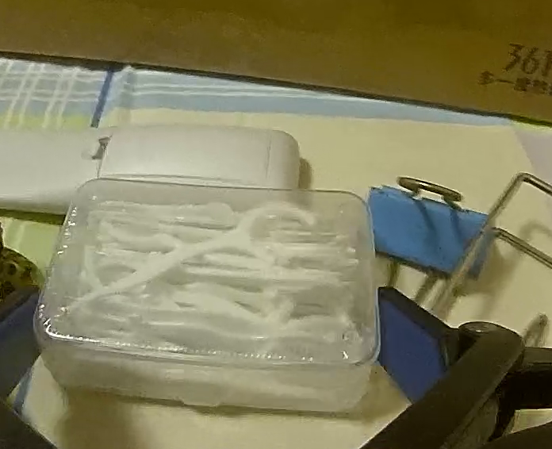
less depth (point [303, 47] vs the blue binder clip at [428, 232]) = blue binder clip at [428, 232]
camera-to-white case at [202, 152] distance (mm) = 192
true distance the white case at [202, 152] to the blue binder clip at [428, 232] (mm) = 76
